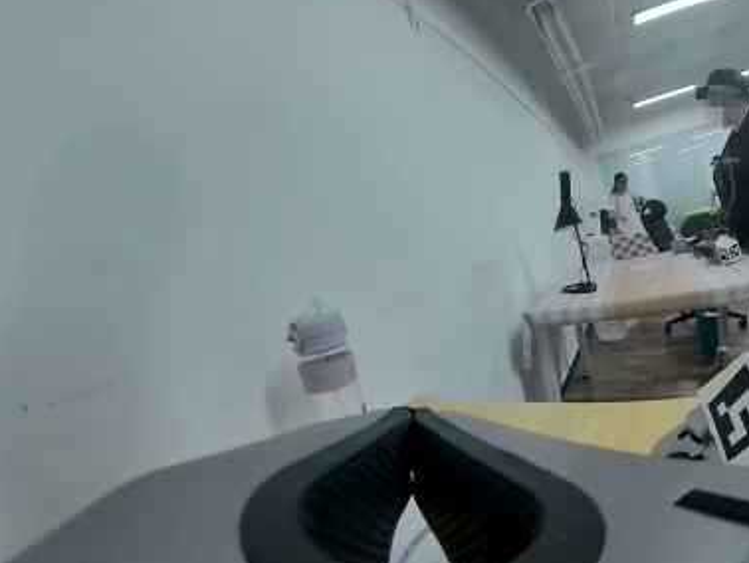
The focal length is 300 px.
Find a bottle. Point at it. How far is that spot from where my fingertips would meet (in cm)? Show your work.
Where the fingertips would meet: pixel (429, 398), depth ≈ 11.0 cm
Bottle: pixel (318, 336), depth ≈ 39.8 cm
Forward = object depth - fingertip depth = 39.8 - 11.0 = 28.8 cm
Right of the fingertips ≈ -13.3 cm
Down from the fingertips ≈ 5.1 cm
Distance = √(forward² + right² + down²) = √(28.8² + (-13.3)² + 5.1²) = 32.1 cm
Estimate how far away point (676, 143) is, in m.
4.12
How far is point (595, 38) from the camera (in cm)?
301.8
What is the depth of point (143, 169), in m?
0.37
